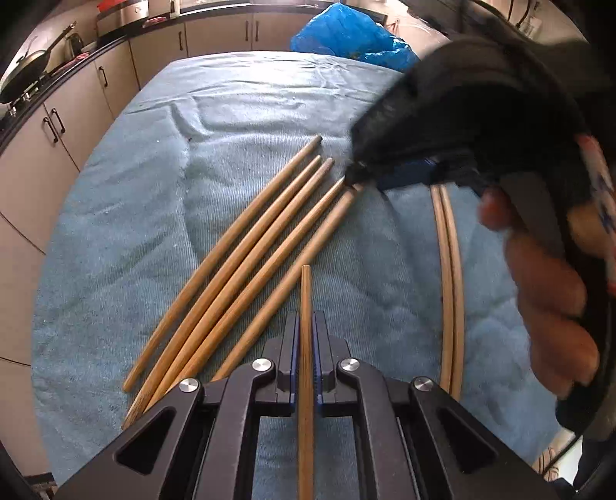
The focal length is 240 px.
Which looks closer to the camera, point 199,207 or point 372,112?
point 372,112

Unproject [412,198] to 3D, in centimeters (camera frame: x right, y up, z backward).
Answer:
(9.1, 5.1, -18.5)

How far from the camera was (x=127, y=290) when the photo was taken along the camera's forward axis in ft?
0.385

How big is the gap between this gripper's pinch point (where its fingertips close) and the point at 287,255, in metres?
0.040

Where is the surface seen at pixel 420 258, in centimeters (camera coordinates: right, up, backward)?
(8.3, 0.0, -15.8)

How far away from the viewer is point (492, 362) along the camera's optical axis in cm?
12.7

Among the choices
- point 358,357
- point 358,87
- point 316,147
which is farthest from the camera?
point 358,87

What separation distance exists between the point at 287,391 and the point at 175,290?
0.091 metres

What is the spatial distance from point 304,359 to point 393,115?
110 millimetres

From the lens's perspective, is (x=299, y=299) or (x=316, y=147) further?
(x=316, y=147)

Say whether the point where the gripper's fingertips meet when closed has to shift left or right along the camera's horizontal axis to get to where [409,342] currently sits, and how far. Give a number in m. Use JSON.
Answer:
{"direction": "right", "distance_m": 0.064}

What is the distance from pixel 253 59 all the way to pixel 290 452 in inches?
19.65

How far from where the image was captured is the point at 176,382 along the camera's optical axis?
0.326 ft

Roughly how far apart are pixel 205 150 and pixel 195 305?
0.436 feet

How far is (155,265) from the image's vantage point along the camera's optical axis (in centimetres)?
12.7

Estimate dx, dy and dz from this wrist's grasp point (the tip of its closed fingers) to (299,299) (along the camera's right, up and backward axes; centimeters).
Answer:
(-0.4, 1.1, -0.3)

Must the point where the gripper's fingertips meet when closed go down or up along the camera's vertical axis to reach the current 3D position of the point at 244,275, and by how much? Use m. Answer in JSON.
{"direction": "up", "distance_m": 0.025}

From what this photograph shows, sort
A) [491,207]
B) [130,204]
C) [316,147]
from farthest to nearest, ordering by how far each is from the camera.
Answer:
1. [316,147]
2. [130,204]
3. [491,207]

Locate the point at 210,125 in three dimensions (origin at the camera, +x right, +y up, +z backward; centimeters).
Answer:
(-9.5, 13.1, -19.4)

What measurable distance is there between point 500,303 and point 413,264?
0.100 m

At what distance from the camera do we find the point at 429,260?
0.521 feet

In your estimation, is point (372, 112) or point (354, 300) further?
point (354, 300)

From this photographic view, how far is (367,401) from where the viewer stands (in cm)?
6.1

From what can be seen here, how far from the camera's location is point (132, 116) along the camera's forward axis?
0.643 ft

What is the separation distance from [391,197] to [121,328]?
216 millimetres

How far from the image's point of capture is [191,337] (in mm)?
112

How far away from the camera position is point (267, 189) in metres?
0.159
